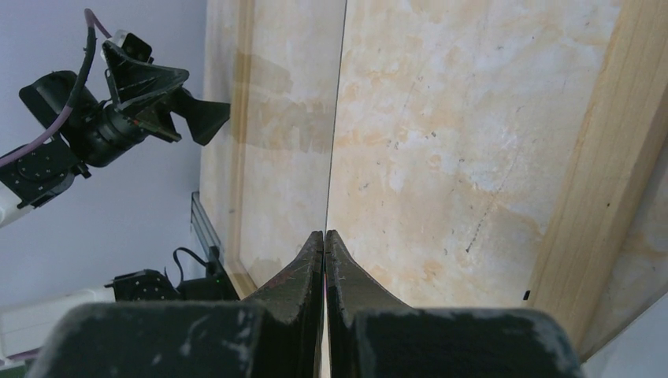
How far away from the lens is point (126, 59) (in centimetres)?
38.4

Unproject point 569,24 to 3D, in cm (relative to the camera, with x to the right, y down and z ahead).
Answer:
(8.5, -6.0, 12.2)

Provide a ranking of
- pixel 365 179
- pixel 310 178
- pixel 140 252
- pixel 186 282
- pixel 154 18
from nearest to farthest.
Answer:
pixel 365 179
pixel 310 178
pixel 186 282
pixel 154 18
pixel 140 252

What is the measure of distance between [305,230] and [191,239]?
57.4 cm

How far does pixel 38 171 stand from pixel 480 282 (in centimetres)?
48.3

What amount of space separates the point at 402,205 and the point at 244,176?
11.60 inches

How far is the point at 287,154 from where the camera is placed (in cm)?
32.9

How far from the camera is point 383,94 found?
20.9 centimetres

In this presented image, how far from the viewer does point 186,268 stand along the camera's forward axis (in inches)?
31.21

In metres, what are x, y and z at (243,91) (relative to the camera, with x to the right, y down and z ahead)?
(-0.114, -0.125, 0.426)

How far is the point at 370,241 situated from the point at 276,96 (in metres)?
0.197

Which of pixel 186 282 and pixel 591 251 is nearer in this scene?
pixel 591 251

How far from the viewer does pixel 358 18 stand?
226mm

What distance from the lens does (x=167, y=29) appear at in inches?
24.15

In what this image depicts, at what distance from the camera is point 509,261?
5.70 inches

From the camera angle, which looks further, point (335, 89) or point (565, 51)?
point (335, 89)

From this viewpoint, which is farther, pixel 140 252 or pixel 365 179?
pixel 140 252

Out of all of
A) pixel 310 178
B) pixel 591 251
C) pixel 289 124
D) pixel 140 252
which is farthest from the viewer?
pixel 140 252

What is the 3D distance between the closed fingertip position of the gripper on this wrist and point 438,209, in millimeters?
65

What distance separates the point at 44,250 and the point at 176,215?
0.788ft

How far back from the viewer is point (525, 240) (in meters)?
0.138

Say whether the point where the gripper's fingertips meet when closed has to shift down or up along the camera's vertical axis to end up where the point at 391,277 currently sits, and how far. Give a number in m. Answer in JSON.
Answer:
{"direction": "down", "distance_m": 0.033}

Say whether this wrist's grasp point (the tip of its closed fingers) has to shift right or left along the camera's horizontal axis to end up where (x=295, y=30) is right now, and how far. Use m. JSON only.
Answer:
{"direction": "left", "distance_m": 0.031}

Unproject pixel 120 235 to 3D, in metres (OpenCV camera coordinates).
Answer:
(-0.446, 0.091, 0.705)

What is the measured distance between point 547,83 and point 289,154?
0.234 metres

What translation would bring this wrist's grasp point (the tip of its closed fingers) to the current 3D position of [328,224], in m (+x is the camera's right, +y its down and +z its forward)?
(0.000, 0.006, 0.121)

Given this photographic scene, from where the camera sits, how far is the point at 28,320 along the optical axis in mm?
388
